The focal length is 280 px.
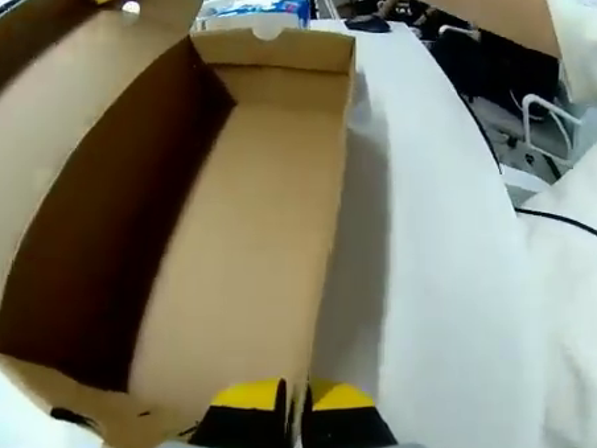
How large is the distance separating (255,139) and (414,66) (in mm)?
317

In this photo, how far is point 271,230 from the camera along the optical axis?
0.203 metres

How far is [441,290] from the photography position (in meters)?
0.173

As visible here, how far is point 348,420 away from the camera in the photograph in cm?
6.8

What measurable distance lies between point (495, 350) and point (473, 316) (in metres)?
0.031

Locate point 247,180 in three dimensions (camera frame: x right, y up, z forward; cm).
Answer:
(-4.2, 3.7, 22.8)

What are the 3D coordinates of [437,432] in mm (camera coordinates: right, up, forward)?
(88, -123, 118)

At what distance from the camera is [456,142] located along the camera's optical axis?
0.259 metres

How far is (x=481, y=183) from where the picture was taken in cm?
22.4

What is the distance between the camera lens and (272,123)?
258 mm

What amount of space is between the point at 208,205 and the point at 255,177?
4.5cm

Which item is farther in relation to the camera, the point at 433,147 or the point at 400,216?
the point at 433,147

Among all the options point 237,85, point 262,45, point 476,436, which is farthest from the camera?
point 237,85

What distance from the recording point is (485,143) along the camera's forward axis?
0.257 meters

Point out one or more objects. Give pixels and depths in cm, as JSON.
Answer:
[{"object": "box", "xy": [241, 241], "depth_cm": 20.1}]

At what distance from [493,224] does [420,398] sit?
156mm

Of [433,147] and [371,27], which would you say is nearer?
[433,147]

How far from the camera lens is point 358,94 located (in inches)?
12.75
